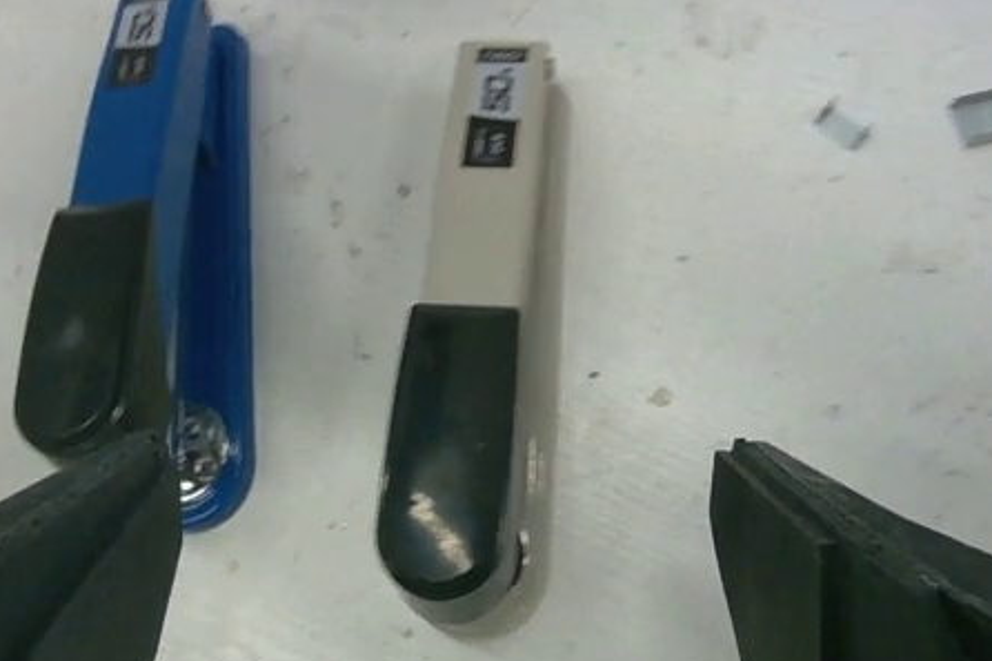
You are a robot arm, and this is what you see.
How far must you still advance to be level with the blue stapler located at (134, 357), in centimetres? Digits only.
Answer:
5.1
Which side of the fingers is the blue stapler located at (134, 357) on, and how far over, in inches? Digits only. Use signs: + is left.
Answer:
2.7
